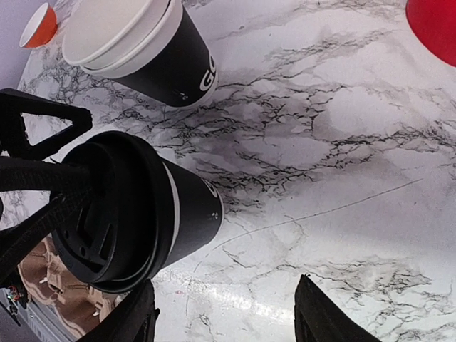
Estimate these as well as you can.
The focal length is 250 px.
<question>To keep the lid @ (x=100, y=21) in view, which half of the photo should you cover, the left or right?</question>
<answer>right</answer>
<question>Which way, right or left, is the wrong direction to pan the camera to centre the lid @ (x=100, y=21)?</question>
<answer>right</answer>
